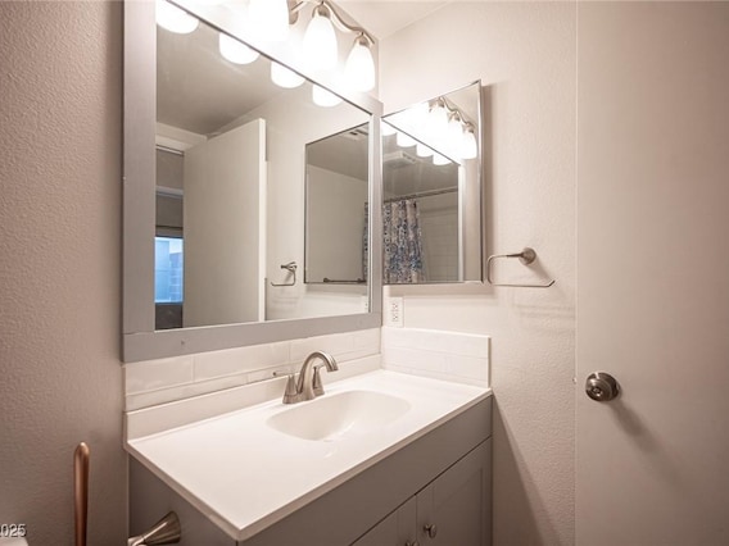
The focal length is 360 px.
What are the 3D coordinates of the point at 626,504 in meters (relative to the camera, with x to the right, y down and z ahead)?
(0.63, 0.56, 0.86)

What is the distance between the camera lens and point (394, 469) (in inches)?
32.3

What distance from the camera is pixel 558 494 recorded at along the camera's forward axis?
3.58 feet

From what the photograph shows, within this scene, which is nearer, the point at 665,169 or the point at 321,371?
the point at 665,169

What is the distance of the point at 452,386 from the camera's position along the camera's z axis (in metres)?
1.27

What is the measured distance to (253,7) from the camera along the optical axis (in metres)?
1.02

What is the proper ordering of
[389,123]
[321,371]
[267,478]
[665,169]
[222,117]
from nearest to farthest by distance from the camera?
[267,478] → [665,169] → [222,117] → [321,371] → [389,123]

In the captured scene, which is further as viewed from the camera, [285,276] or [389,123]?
[389,123]

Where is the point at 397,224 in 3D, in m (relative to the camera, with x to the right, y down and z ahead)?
(0.14, -0.20, 1.49)

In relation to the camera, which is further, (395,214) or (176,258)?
(395,214)

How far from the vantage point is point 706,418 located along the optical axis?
768 millimetres

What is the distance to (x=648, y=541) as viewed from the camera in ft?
2.75

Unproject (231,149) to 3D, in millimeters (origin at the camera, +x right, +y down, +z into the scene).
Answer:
(-403, -375, 1078)

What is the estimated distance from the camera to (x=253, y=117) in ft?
3.77

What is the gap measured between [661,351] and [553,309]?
0.31 metres

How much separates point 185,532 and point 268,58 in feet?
4.18

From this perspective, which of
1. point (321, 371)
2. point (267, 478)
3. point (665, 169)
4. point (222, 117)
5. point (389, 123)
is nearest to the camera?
point (267, 478)

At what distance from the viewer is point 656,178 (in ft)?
2.67

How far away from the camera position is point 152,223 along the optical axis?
0.87m

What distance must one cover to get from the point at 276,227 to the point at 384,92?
827 mm

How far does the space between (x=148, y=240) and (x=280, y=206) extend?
0.46m

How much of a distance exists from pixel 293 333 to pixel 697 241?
1080mm

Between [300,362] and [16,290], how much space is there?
2.44 ft
